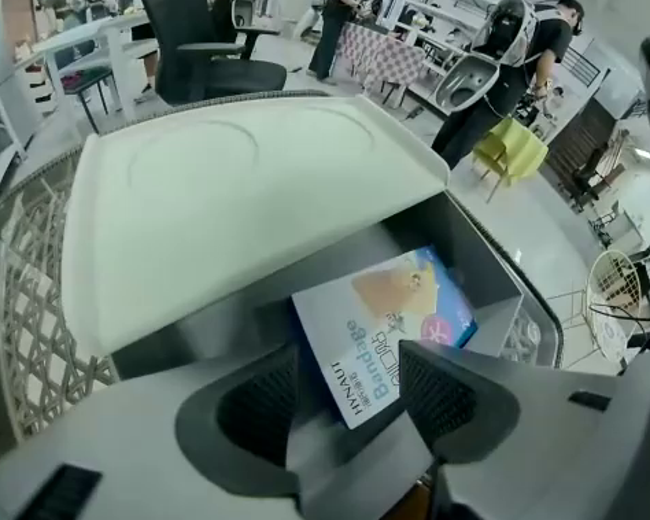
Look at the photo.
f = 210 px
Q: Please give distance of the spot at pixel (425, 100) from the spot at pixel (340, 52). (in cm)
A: I get 153 centimeters.
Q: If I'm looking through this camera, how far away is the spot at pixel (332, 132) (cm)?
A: Roughly 15 centimeters.
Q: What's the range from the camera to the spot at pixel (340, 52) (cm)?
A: 169 centimeters.
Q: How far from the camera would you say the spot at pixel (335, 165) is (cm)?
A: 13 centimeters from the camera.
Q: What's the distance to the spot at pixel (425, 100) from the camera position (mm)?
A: I'd say 2376 millimeters.
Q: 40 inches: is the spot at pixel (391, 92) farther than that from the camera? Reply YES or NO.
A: YES
